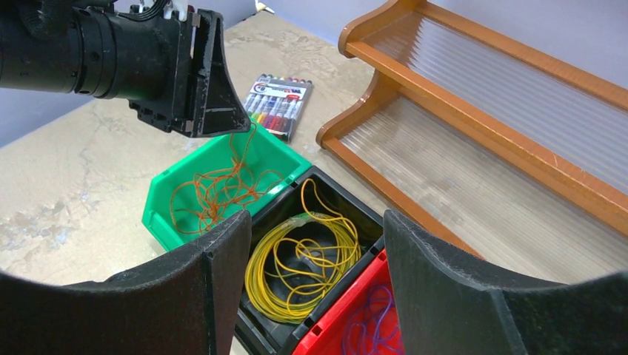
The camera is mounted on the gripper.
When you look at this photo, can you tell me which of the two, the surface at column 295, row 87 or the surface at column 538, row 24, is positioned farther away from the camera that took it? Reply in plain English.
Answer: Given the surface at column 295, row 87 and the surface at column 538, row 24, the farther one from the lens is the surface at column 295, row 87.
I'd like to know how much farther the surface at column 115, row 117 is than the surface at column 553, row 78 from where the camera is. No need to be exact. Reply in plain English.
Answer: The range offset of the surface at column 115, row 117 beyond the surface at column 553, row 78 is 21 cm.
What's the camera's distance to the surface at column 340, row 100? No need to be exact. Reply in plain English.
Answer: The depth of the surface at column 340, row 100 is 55 cm.
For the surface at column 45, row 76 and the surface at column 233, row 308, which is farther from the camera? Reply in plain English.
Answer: Of the surface at column 45, row 76 and the surface at column 233, row 308, the camera is farther from the surface at column 45, row 76.
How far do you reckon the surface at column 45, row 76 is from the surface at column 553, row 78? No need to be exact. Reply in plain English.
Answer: The real-world distance between the surface at column 45, row 76 and the surface at column 553, row 78 is approximately 44 cm.
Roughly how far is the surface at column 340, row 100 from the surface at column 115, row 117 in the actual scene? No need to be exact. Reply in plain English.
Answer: Going straight from the surface at column 340, row 100 to the surface at column 115, row 117 covers 38 cm.
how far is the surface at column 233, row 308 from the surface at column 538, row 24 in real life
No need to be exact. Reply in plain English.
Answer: Measured in 3D, the distance from the surface at column 538, row 24 to the surface at column 233, row 308 is 44 cm.
